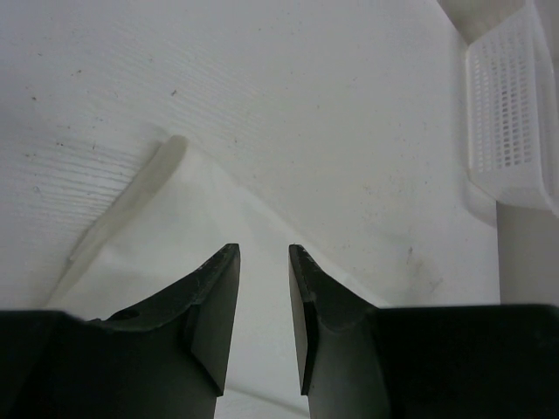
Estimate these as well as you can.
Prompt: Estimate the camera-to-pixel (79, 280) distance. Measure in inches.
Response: Pixel (79, 280) sits about 6.9 inches away.

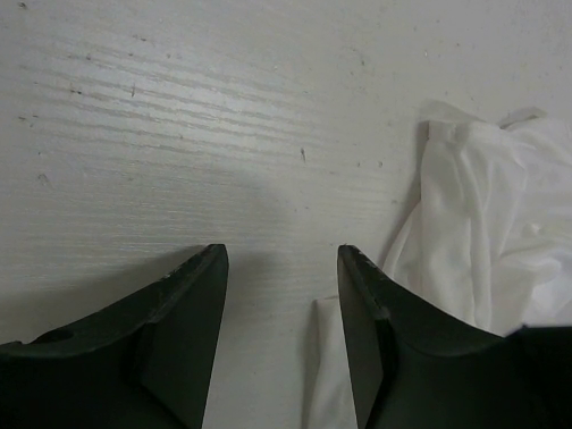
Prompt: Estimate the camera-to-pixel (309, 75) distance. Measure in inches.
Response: Pixel (309, 75) sits about 6.7 inches away.

